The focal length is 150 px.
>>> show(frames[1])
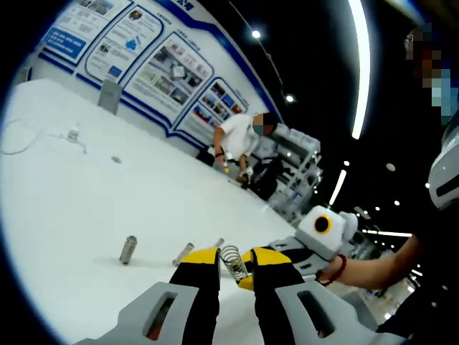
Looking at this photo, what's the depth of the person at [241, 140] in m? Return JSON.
{"estimate_m": 1.63}
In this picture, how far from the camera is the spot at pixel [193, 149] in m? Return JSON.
{"estimate_m": 2.54}
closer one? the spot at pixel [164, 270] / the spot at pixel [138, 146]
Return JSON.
{"estimate": "spot at pixel [164, 270]"}
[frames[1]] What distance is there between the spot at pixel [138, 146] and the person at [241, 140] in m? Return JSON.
{"estimate_m": 1.19}
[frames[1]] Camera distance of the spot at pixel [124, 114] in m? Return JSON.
{"estimate_m": 1.51}
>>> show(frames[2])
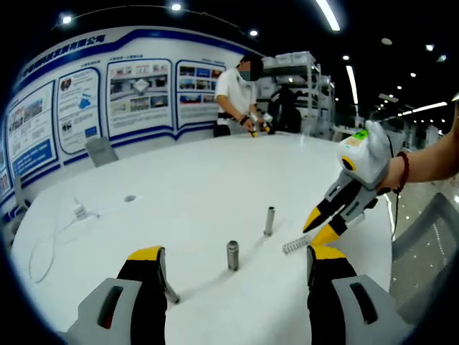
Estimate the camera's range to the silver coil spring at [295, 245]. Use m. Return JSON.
{"estimate_m": 0.23}
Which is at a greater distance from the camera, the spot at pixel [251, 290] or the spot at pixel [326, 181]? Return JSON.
{"estimate": "spot at pixel [326, 181]"}
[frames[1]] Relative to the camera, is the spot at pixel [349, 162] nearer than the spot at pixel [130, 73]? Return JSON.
{"estimate": false}
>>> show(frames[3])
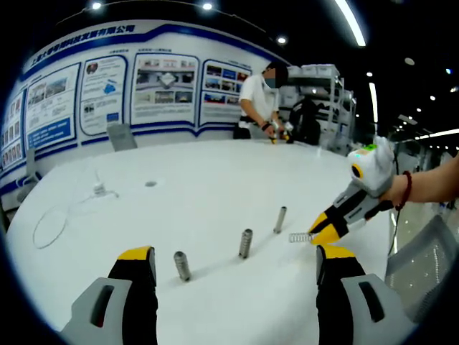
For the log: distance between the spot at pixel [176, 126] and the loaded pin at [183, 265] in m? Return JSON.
{"estimate_m": 2.15}
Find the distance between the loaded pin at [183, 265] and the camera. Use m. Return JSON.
{"estimate_m": 0.16}
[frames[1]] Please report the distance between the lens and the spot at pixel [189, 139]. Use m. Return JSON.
{"estimate_m": 2.39}
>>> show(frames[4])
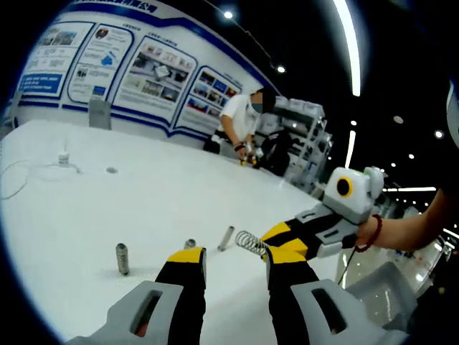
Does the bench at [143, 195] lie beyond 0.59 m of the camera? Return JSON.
{"estimate": false}
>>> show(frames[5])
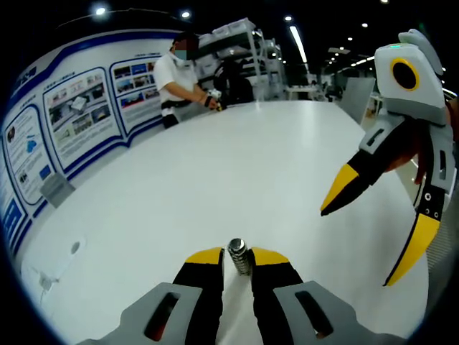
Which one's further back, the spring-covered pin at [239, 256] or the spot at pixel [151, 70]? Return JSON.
{"estimate": "spot at pixel [151, 70]"}
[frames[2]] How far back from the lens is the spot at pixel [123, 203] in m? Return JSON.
{"estimate_m": 0.34}
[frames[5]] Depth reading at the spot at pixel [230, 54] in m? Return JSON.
{"estimate_m": 2.59}
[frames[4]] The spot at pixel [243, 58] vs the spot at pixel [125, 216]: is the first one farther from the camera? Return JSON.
{"estimate": true}
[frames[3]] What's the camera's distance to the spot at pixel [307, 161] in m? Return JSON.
{"estimate_m": 0.83}
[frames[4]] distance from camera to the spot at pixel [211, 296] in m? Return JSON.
{"estimate_m": 0.17}
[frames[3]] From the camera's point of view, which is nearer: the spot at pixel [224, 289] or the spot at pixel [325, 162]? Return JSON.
{"estimate": "spot at pixel [224, 289]"}
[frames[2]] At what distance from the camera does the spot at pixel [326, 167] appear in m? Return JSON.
{"estimate_m": 0.58}
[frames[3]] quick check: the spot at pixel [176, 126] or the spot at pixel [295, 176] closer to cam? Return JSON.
{"estimate": "spot at pixel [295, 176]"}
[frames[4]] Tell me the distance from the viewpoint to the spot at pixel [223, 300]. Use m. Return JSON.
{"estimate_m": 0.17}
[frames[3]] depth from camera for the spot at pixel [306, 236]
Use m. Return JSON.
{"estimate_m": 0.23}
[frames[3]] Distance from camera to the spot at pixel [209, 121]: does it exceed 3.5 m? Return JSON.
{"estimate": false}
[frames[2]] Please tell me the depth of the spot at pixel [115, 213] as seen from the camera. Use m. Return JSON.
{"estimate_m": 0.30}
